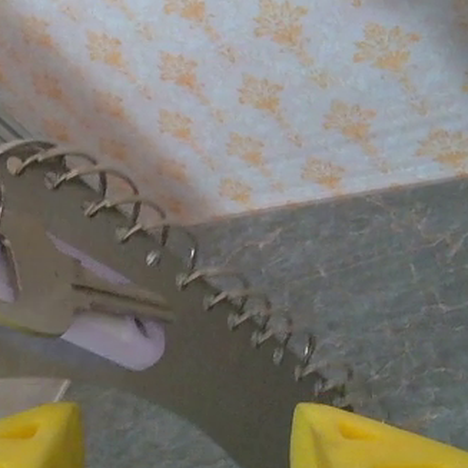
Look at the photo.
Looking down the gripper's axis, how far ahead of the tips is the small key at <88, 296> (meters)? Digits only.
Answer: 0.019
